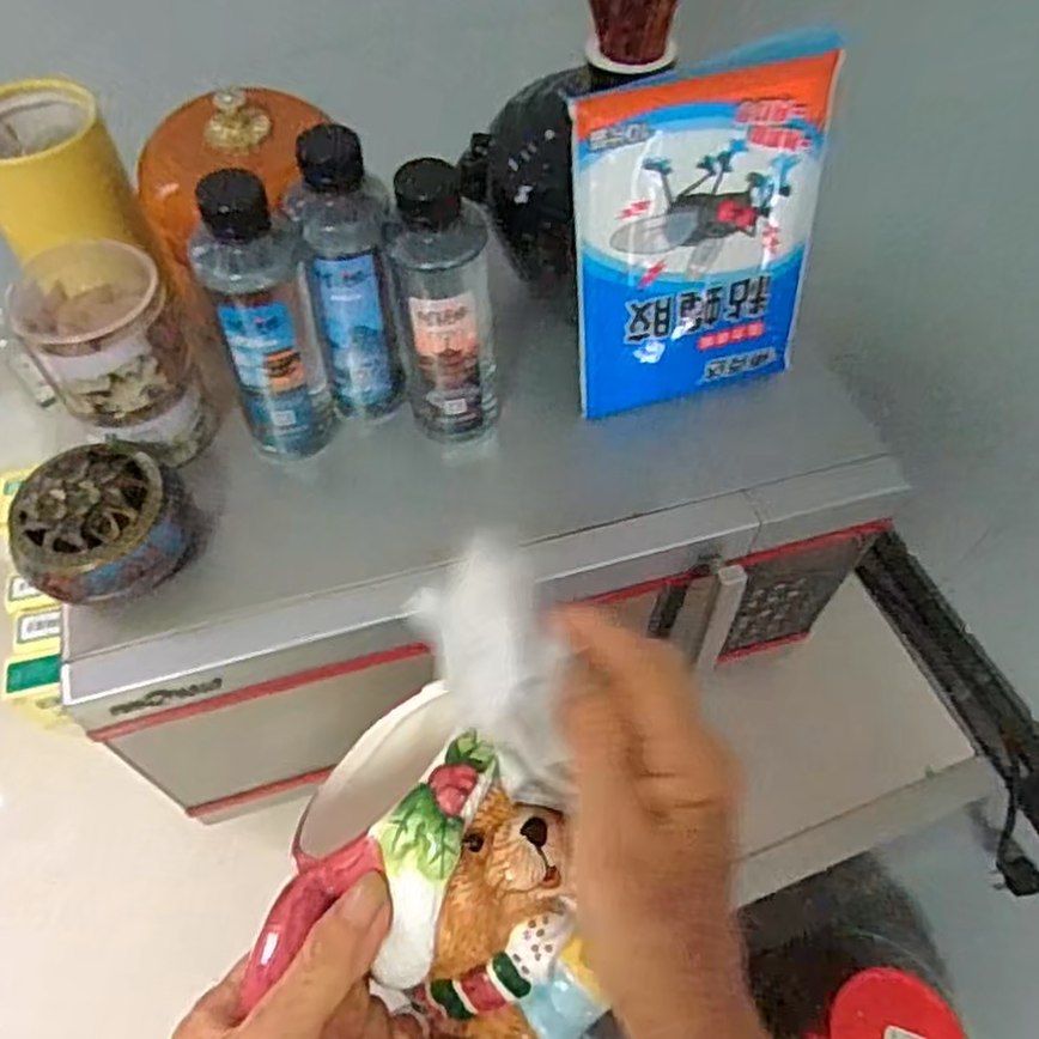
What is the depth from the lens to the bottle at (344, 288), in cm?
48.1
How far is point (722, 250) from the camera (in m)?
0.481
